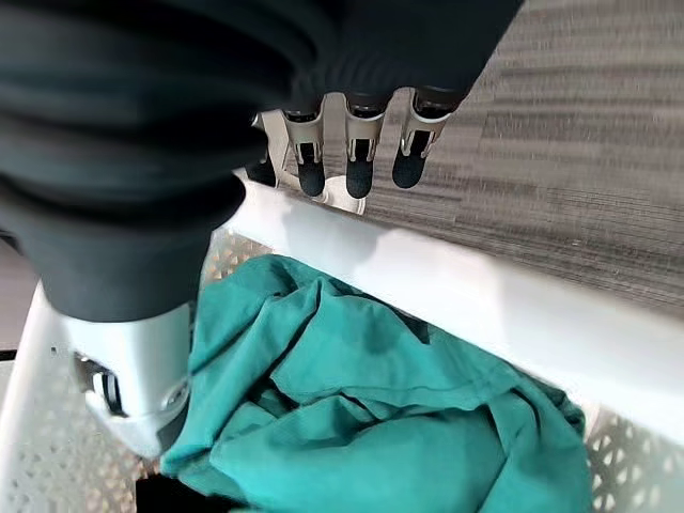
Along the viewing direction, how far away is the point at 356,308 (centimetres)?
16.3 centimetres.
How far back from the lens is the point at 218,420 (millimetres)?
167 millimetres.
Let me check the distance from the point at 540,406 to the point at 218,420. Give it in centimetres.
14.4 centimetres.
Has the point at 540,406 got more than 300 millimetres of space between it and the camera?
No.
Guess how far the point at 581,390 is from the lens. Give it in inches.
2.9 inches.
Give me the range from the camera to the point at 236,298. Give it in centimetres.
18.4 centimetres.
